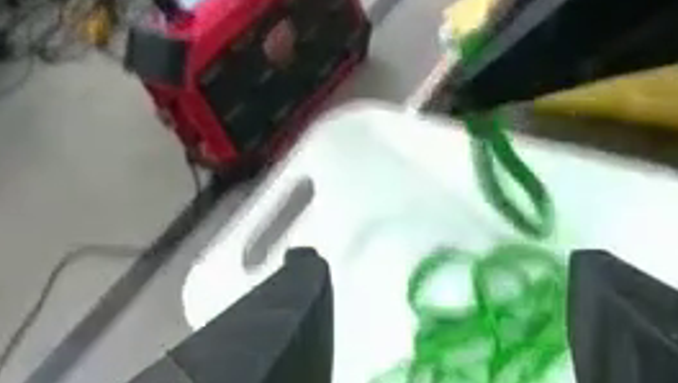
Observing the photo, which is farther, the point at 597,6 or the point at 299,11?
the point at 299,11

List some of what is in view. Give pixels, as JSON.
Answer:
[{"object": "thin green rubber band", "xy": [507, 173]}]

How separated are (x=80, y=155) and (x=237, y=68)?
0.68 m

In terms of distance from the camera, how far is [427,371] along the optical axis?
15.29 inches

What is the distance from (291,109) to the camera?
1894 mm

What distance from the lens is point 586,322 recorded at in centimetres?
9.7

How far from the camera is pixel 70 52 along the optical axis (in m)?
2.61

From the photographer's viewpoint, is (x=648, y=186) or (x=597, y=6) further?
(x=648, y=186)

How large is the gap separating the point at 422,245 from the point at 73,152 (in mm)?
1948

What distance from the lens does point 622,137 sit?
0.46 metres

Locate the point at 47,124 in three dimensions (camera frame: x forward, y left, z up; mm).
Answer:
(2372, 818, 191)

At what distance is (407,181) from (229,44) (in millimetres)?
1340

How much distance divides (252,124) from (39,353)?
25.39 inches

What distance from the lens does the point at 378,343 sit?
41.0 centimetres

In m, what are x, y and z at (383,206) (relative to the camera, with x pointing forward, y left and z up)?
(0.444, -0.024, -0.008)

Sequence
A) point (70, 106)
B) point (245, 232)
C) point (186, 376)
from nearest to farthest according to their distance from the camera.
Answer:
point (186, 376), point (245, 232), point (70, 106)

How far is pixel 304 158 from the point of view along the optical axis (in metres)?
0.42

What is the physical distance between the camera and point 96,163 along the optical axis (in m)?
2.16
